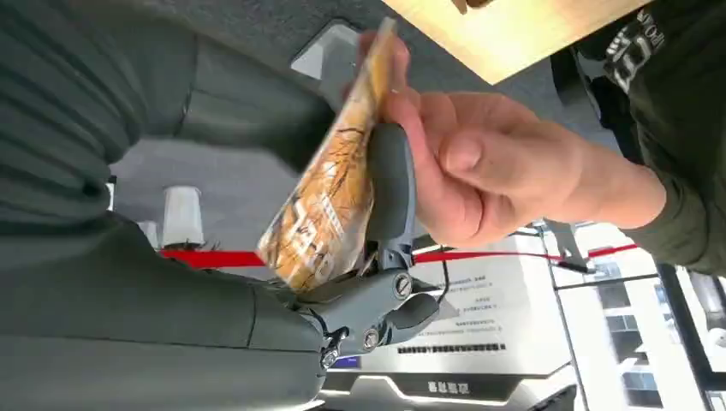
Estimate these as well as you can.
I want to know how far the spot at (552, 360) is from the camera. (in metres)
4.60 m
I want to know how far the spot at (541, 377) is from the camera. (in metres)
4.46 m
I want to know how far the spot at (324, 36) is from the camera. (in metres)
1.42 m
